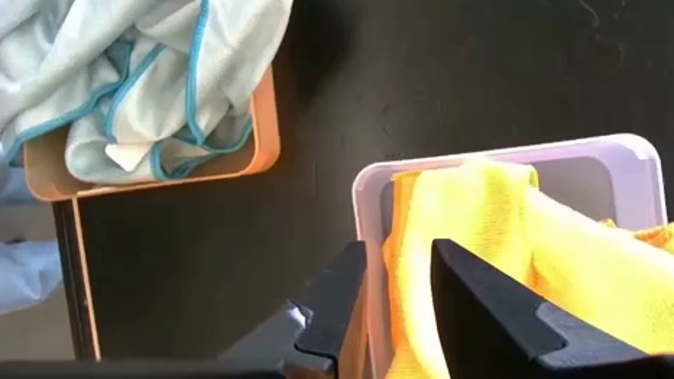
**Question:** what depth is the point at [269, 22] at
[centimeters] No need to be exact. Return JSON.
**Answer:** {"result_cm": 29}

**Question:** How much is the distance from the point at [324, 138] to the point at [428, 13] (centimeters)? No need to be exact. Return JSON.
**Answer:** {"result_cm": 13}

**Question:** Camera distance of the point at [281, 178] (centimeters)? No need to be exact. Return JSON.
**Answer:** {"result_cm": 39}

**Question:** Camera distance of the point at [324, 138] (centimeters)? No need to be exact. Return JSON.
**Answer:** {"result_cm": 38}

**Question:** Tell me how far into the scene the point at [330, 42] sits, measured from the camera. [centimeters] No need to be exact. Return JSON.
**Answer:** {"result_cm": 38}

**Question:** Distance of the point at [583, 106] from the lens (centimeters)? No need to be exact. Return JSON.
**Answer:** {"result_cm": 34}

